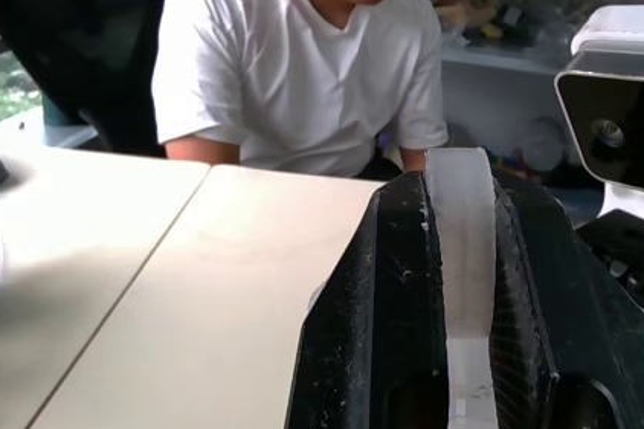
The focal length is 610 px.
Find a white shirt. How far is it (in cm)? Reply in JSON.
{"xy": [257, 75], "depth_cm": 87.5}
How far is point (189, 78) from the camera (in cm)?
82.2
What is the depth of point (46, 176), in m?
0.588
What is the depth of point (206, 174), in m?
0.642
